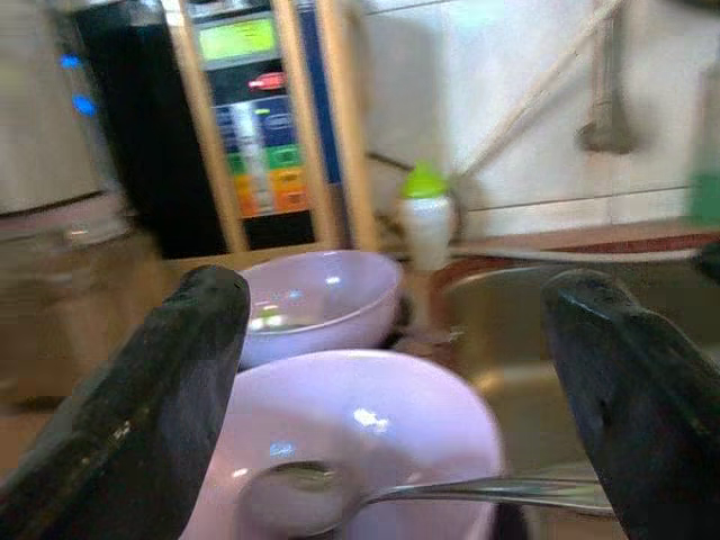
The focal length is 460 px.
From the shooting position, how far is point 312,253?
1.294 ft

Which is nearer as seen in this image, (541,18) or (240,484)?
(240,484)

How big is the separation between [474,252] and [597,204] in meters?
0.178

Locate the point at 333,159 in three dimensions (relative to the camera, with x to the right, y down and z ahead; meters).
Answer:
(-0.025, -0.096, 0.396)

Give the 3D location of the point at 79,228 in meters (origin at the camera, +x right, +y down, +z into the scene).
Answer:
(-0.196, -0.028, 0.314)

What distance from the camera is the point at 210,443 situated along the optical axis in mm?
80

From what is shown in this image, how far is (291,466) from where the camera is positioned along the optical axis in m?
0.213

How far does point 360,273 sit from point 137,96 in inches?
9.81

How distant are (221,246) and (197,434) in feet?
1.231

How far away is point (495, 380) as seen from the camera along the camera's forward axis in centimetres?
50.7

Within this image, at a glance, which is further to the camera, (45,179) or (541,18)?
(541,18)

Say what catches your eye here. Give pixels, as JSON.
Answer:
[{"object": "spoon", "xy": [449, 493]}]

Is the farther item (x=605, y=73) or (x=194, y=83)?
(x=605, y=73)

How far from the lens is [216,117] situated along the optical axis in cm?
39.1

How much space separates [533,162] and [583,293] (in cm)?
49.6

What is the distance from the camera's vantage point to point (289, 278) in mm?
383

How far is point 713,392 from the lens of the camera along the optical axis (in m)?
0.060

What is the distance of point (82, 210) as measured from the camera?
32.1 cm
